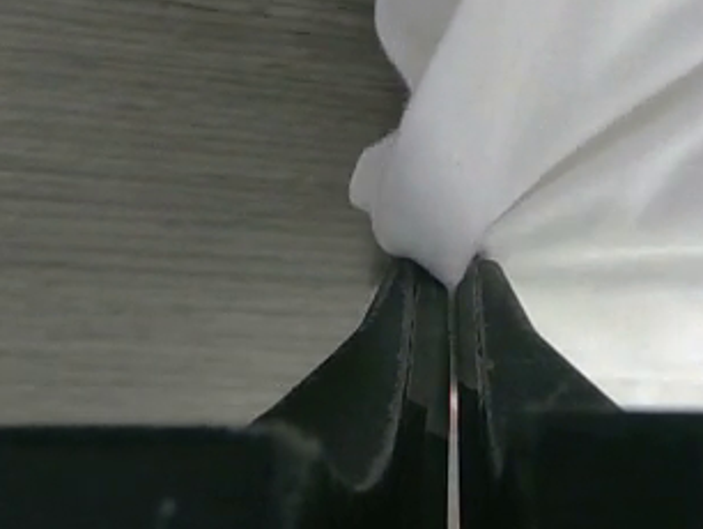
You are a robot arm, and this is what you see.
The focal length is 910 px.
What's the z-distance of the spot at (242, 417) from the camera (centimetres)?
18.4 centimetres.
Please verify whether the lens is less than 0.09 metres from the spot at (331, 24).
No.
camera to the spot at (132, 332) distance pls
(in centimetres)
17.1 centimetres.
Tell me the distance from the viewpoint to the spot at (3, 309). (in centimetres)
16.6 centimetres.
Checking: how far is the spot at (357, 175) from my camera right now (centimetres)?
15.6 centimetres.
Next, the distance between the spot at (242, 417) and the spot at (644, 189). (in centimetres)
8.9 centimetres.
